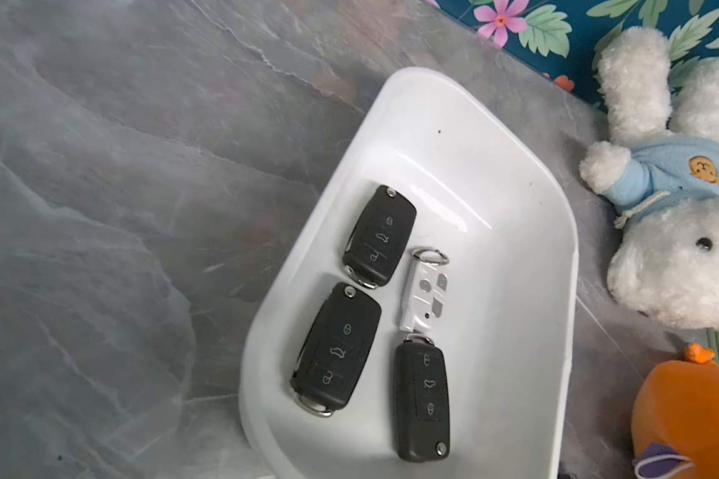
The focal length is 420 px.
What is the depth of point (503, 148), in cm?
29.4
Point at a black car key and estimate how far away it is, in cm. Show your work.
Location: (377, 241)
Endpoints: (355, 226), (404, 249)
Span in pixels = √((404 - 355)² + (249 - 226)²) = 54 px
Real span ≈ 3.4 cm
Depth = focal length × real span / span in pixels = 420 × 3.4 / 54 = 26.4 cm
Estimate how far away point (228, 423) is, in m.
0.200
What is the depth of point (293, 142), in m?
0.269
